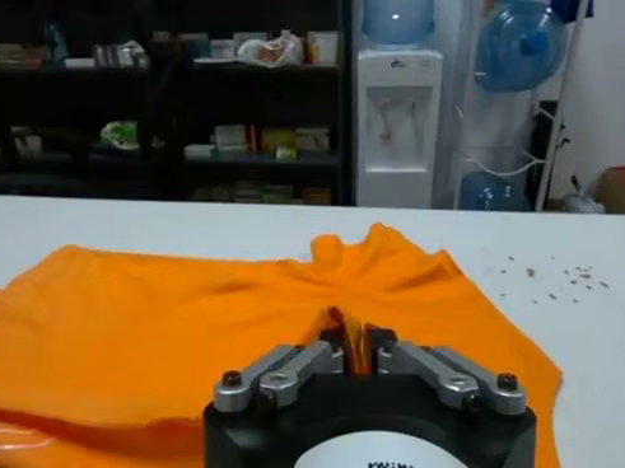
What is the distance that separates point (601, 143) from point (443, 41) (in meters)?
0.881

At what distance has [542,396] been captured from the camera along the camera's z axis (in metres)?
0.297

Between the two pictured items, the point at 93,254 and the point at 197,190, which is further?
the point at 197,190

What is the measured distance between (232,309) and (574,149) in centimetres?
199.0

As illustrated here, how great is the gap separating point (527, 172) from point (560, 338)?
1.528 meters

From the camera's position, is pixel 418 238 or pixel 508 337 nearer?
pixel 508 337

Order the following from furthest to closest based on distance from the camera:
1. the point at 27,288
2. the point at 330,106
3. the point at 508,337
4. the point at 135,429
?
the point at 330,106 → the point at 27,288 → the point at 508,337 → the point at 135,429

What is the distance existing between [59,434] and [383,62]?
1.419m

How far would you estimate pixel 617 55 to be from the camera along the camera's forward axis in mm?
1646

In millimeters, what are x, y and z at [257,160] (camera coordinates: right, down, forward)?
(-230, -310, 1787)

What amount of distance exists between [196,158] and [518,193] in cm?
136.2

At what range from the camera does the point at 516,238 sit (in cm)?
50.3

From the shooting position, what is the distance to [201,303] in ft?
1.394

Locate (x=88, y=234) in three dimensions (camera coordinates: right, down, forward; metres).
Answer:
(-0.301, 0.001, 0.576)

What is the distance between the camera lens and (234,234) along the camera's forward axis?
0.552m

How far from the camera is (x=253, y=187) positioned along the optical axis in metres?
2.076

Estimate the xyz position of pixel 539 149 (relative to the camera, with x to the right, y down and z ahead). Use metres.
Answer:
(0.963, -0.360, 1.712)

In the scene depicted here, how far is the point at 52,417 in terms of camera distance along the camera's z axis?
302 millimetres

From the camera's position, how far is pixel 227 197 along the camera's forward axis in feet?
6.649

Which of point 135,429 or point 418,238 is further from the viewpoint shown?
point 418,238

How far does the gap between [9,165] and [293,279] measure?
1918 mm

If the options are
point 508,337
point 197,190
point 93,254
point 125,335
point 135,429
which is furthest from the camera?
point 197,190

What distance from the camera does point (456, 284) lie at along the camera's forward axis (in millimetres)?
421
